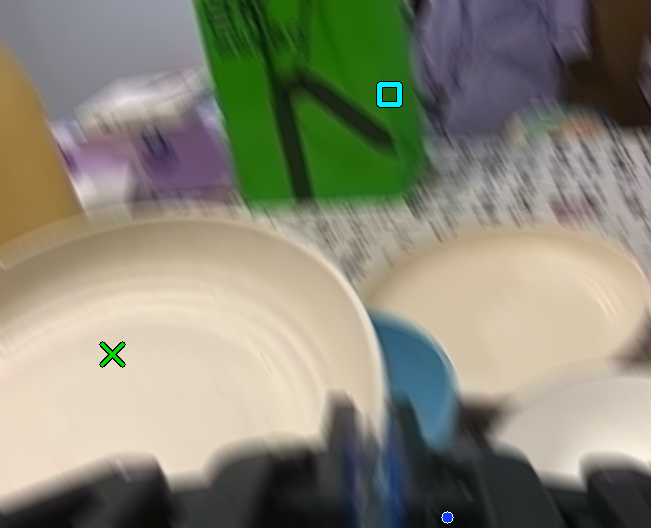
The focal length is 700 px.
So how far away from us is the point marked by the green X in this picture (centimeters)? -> Approximately 21 centimeters.
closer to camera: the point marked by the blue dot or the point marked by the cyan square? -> the point marked by the blue dot
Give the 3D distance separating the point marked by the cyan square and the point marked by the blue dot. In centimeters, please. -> I get 56 centimeters.
